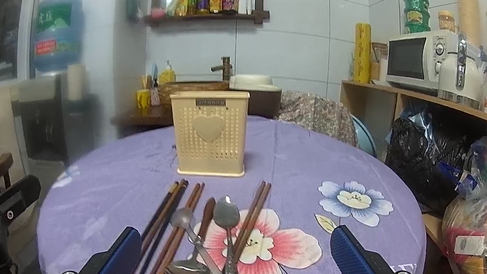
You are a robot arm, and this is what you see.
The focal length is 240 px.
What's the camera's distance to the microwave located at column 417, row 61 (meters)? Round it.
0.69 m
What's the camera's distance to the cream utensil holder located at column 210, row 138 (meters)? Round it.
0.42 m
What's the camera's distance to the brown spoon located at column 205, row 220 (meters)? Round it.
0.31 m
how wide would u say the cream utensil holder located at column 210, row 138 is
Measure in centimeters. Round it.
13 cm
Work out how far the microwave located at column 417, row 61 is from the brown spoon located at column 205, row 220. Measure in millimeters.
1017 mm
